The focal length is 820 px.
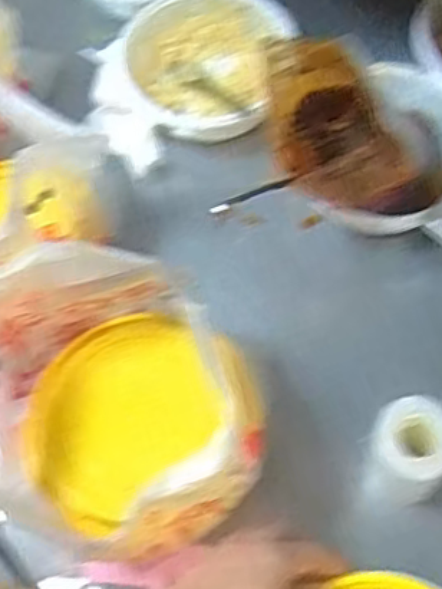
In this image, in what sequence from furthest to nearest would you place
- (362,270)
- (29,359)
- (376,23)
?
(376,23) → (362,270) → (29,359)

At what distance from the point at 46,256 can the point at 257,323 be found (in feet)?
0.906

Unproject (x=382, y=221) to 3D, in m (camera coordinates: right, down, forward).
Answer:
(0.134, -0.060, 0.671)

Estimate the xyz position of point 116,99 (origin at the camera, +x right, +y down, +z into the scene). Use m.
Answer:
(-0.103, -0.192, 0.803)

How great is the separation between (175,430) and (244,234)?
0.208m

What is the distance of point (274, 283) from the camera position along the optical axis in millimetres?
764

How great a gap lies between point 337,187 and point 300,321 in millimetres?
187

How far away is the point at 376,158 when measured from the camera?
58.3cm

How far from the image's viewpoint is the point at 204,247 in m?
0.761

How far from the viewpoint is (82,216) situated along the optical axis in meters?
0.657

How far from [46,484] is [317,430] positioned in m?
0.257

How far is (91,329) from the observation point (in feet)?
2.099

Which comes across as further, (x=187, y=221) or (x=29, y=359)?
(x=187, y=221)

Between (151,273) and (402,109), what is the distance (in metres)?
0.333

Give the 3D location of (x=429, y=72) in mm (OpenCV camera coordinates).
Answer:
(190, -201, 719)

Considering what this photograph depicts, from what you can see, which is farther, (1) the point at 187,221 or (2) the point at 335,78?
(1) the point at 187,221

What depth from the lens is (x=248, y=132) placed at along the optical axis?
78.5cm

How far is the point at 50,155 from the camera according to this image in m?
0.625

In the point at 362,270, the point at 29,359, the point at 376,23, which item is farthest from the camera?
the point at 376,23

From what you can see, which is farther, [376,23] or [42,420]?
[376,23]

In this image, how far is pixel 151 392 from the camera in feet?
2.083

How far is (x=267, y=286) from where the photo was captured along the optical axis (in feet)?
2.511

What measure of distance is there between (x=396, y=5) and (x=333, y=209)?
16.75 inches
